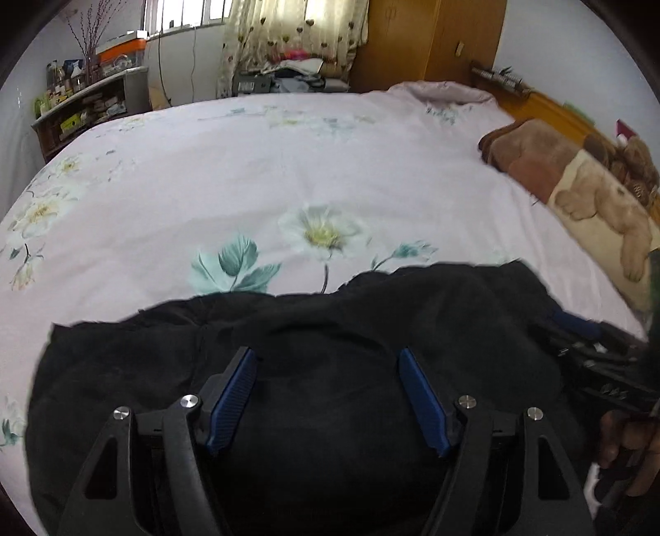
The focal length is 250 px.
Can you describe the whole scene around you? I'm in a bedroom, looking across a bed with a pale, flower-patterned sheet and a dark cloth item at the near edge. A brown and cream pillow with an animal design lies on the right, near a plush toy. At the back there is a curtained window, a wooden cabinet and a cluttered shelf unit.
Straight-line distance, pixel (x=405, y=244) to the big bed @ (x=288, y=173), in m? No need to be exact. 0.21 m
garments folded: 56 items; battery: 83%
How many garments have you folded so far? I have folded 56 garments so far.
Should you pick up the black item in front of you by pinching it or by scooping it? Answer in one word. Pinching
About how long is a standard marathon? A standard marathon is about 42.2 kilometres long.
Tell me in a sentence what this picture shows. A black piece of fabric lies on a bed with a pale floral sheet, with gripper jaws in front of it.
